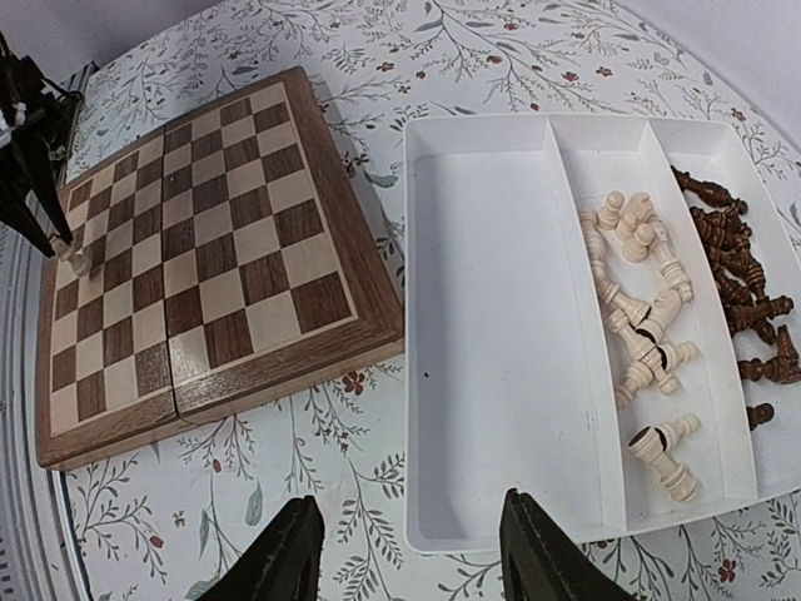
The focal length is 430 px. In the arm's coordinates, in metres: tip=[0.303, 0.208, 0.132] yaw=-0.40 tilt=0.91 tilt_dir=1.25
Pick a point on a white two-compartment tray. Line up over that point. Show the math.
White two-compartment tray: at (516, 363)
Going straight down, the gripper lands at: (433, 504)
Offset right in the image ≈ 0.050 m
Offset up in the image ≈ 0.075 m
Image right, in the arm's axes = (cos(yaw), sin(yaw)) = (cos(-0.40), sin(-0.40)) = (0.921, -0.389)
Image up, in the arm's axes = (-sin(yaw), cos(yaw)) = (0.389, 0.921)
Move = offset right × image right + offset up × image up = 0.050 × (0.921, -0.389) + 0.075 × (0.389, 0.921) = (0.075, 0.050) m
Goal = tip + move = (0.303, 0.208) + (0.075, 0.050) = (0.378, 0.258) m
Length of the move = √(0.075² + 0.050²) = 0.090 m
Lined up to begin with (within 0.02 m)? 0.090 ≥ 0.02, so no
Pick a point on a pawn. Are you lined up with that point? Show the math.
Pawn: at (610, 212)
Going straight down, the gripper lands at: (433, 504)
Offset right in the image ≈ 0.126 m
Offset up in the image ≈ 0.167 m
Image right, in the arm's axes = (cos(yaw), sin(yaw)) = (cos(-0.40), sin(-0.40)) = (0.921, -0.389)
Image up, in the arm's axes = (-sin(yaw), cos(yaw)) = (0.389, 0.921)
Move = offset right × image right + offset up × image up = 0.126 × (0.921, -0.389) + 0.167 × (0.389, 0.921) = (0.181, 0.105) m
Goal = tip + move = (0.303, 0.208) + (0.181, 0.105) = (0.484, 0.313) m
Length of the move = √(0.181² + 0.105²) = 0.209 m
Lined up (within 0.02 m)? 0.209 ≥ 0.02, so no
